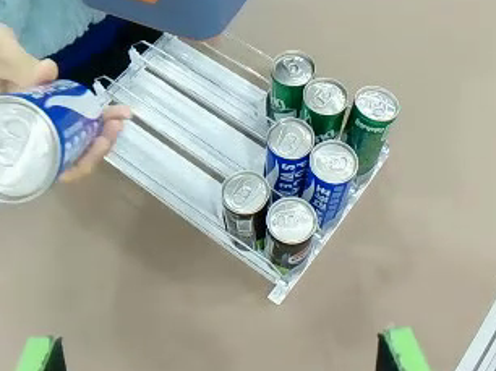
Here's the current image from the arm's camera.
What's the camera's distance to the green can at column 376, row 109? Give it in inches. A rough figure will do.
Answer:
25 inches
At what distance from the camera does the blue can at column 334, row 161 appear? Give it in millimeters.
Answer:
601 millimeters
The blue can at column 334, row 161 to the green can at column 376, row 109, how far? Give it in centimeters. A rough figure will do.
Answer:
8 centimeters
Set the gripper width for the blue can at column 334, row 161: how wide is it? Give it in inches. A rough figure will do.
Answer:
2 inches
